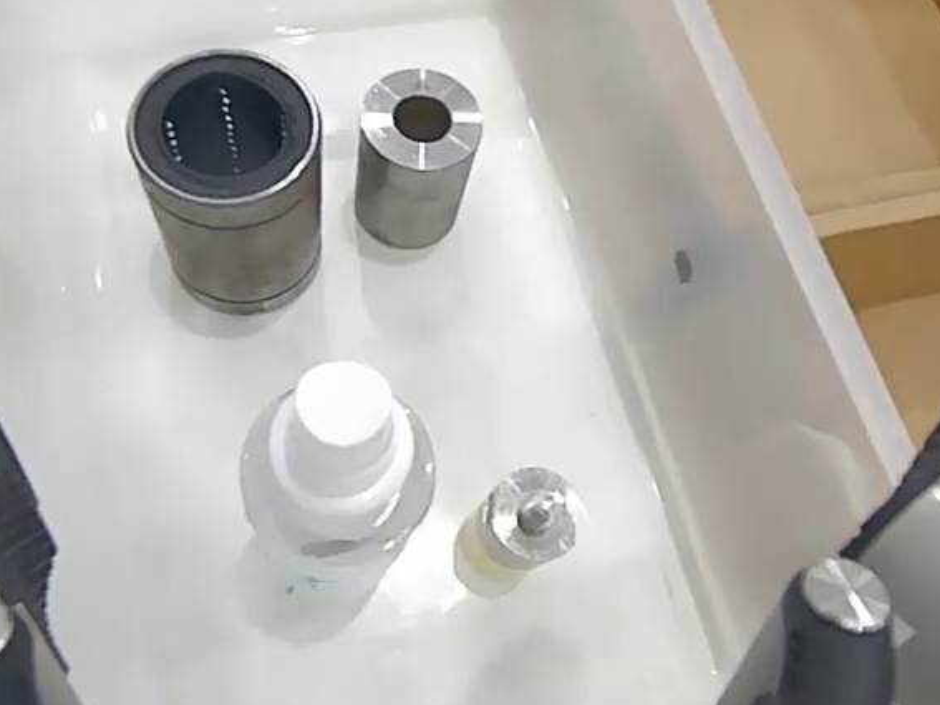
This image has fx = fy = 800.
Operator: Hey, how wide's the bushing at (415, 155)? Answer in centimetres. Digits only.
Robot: 3.4
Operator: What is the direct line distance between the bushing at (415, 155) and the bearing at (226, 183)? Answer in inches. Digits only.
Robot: 2.3
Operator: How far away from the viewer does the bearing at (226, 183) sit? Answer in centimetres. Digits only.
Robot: 20.5
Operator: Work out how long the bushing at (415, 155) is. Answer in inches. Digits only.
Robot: 2.4
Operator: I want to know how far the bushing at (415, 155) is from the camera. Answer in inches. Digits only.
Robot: 9.3
